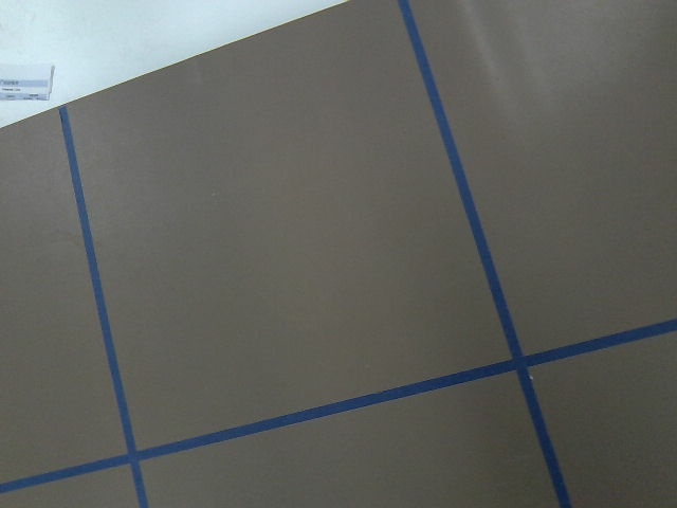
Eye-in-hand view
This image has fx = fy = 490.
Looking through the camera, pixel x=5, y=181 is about 22.1 in away.
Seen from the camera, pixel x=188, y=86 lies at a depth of 20.9 in.
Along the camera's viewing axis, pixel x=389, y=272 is 19.1 in out.
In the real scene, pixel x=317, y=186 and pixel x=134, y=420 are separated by 12.4 in, point to point.
